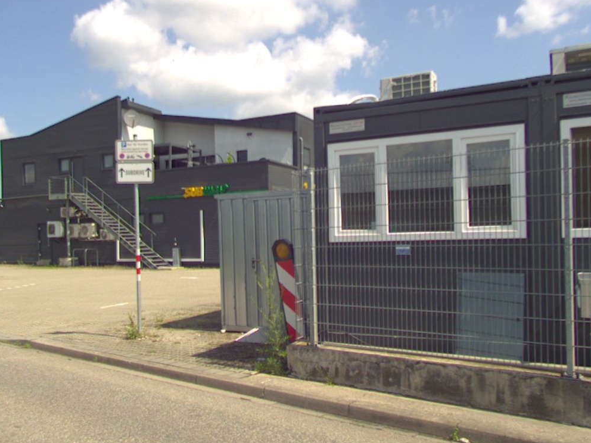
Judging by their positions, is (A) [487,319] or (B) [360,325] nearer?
(A) [487,319]

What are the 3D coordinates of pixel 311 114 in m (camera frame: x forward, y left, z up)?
(6.77, -0.17, 1.17)

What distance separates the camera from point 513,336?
17.7ft

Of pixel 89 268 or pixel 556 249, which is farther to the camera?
pixel 89 268

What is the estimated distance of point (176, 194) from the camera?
28.8 m

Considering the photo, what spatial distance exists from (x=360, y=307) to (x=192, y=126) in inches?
1079

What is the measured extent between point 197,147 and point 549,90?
28760 millimetres

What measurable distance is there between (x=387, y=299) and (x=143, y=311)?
8.54 metres

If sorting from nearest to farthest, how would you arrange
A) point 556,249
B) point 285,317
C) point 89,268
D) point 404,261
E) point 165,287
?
point 556,249 < point 404,261 < point 285,317 < point 165,287 < point 89,268

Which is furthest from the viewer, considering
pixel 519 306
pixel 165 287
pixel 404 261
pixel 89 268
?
pixel 89 268

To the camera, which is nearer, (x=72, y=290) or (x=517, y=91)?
(x=517, y=91)

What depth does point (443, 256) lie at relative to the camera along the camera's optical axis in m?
6.00

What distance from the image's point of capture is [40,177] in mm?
32789

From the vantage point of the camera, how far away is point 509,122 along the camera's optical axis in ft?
19.4

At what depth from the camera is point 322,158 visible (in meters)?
7.06

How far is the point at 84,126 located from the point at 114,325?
23.0m

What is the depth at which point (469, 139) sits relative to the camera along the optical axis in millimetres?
6065

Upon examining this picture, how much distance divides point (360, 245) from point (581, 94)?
2.46 m

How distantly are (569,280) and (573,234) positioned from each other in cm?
42

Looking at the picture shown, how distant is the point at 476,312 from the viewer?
538 centimetres

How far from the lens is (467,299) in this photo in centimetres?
588

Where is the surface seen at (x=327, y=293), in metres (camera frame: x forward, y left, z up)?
(7.55, -0.40, -0.89)

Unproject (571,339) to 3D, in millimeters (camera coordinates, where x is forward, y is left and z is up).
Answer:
(4875, -2166, -907)
